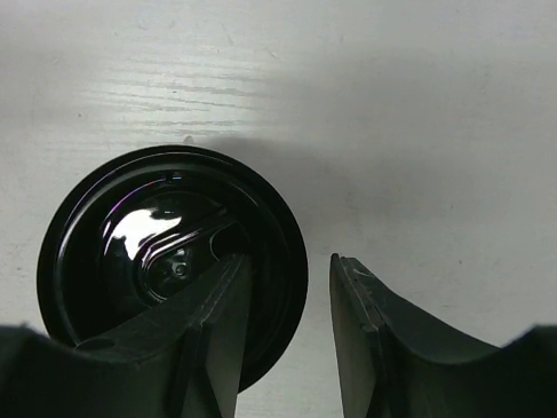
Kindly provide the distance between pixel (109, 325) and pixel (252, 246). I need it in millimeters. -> About 55 mm.
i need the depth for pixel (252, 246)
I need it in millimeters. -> About 158 mm.
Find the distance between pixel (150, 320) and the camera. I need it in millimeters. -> About 90 mm.
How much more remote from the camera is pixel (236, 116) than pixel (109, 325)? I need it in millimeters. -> About 56 mm.
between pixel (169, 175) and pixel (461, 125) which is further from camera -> Pixel (461, 125).
